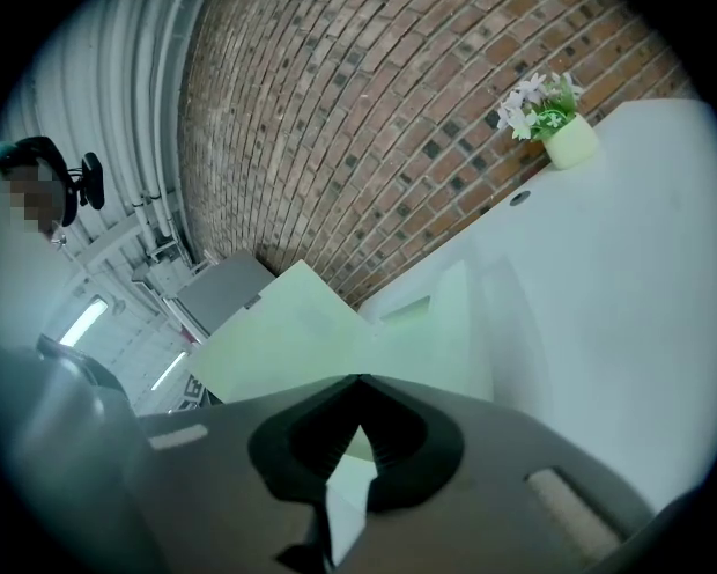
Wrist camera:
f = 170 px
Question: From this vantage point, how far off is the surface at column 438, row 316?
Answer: 8.2 in

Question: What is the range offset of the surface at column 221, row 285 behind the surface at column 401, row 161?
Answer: 14.1 in

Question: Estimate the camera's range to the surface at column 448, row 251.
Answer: 18.2 in

